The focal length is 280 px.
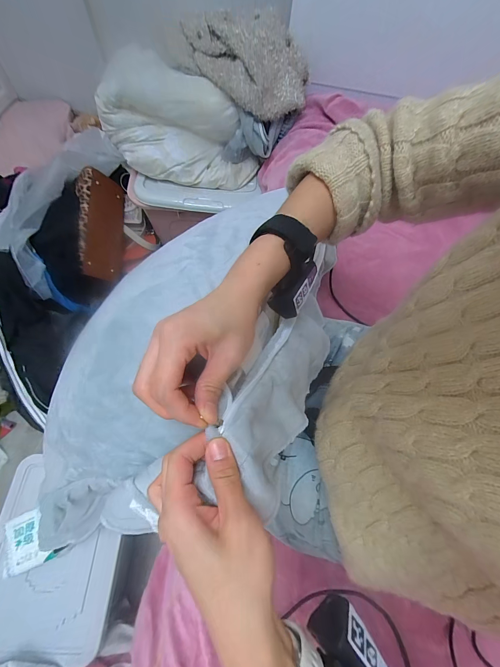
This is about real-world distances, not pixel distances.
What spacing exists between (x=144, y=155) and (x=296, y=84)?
0.476 metres

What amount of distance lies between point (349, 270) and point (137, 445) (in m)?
0.557

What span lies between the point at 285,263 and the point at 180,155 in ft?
2.508

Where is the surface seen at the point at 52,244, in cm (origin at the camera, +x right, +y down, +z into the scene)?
(-58.8, -26.6, 82.6)

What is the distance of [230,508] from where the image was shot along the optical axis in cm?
17.8

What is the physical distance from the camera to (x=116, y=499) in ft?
0.968

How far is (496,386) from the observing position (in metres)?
0.201

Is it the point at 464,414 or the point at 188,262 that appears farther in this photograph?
the point at 188,262

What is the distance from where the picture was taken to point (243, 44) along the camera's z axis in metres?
0.689

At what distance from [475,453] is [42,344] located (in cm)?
101.6

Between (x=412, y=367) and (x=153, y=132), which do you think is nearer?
(x=412, y=367)

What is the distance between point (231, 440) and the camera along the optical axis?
0.690 ft

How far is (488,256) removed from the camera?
0.702 feet

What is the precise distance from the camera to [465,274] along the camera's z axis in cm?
23.0

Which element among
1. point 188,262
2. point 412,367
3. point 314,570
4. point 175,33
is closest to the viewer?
point 412,367

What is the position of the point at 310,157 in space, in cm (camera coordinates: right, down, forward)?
(6.0, -17.3, 27.2)

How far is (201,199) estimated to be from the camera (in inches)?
33.94

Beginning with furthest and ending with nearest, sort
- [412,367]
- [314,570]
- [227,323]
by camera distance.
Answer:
[314,570] → [412,367] → [227,323]

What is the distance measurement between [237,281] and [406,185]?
7.51 inches

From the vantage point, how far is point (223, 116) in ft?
2.501

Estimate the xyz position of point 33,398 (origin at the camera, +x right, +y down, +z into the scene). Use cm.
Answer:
(-62.8, 18.8, 80.4)

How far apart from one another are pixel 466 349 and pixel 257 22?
991 millimetres

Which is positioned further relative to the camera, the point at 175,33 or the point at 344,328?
the point at 175,33
